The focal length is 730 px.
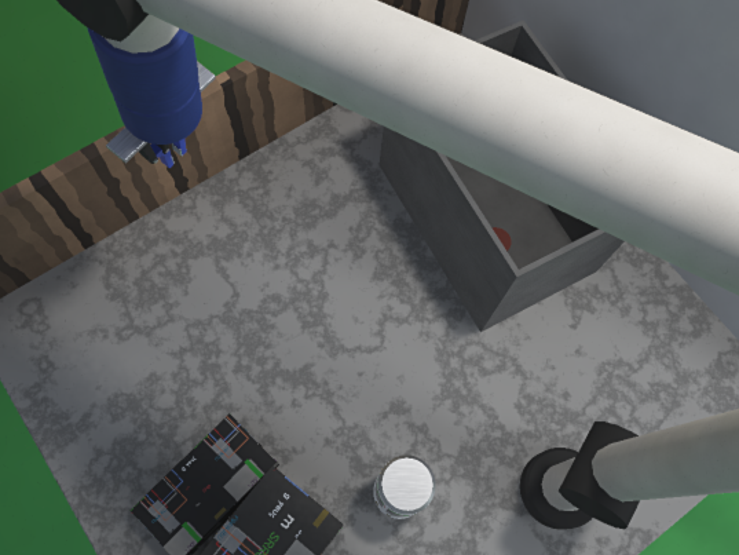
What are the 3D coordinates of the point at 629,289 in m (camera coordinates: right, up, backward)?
(0.379, -0.018, -1.058)

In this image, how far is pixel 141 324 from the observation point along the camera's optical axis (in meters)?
1.007

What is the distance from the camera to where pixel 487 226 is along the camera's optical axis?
840 millimetres

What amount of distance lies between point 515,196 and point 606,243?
222mm

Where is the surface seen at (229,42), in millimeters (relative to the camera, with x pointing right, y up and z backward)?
(-78, 132, -406)

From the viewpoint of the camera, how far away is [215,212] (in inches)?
42.23

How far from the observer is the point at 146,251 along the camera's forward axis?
3.433 feet

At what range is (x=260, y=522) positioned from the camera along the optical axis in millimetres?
864

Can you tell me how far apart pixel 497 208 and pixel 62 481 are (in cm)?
70.9

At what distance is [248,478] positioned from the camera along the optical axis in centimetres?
90.3

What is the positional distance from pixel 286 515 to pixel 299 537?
2.9 centimetres

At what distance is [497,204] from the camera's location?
1.094 m

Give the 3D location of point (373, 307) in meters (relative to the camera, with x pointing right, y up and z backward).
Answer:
(0.006, -0.043, -1.031)

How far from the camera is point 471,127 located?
0.353 m

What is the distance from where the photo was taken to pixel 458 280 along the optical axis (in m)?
1.009

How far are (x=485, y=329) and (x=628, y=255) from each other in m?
0.250

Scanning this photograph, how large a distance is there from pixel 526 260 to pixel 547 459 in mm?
289

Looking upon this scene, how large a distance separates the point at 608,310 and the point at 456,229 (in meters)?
0.282
